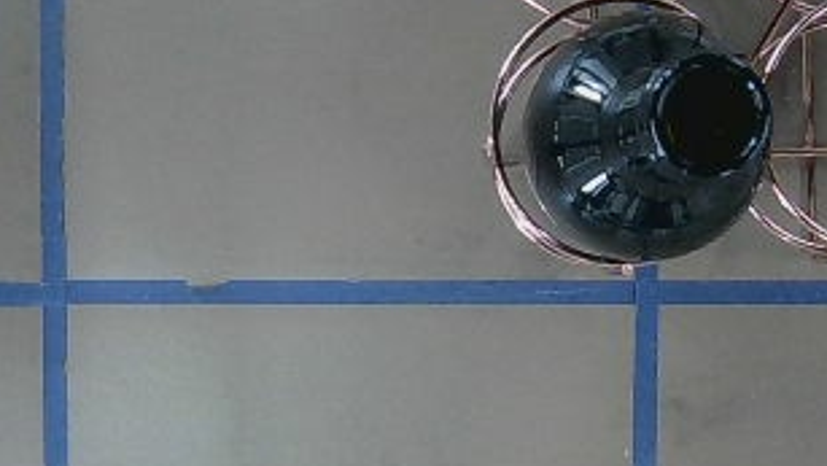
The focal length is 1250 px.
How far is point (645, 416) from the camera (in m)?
0.52
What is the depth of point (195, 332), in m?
0.51
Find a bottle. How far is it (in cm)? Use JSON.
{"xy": [650, 119], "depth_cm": 26.0}
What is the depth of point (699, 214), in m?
0.34
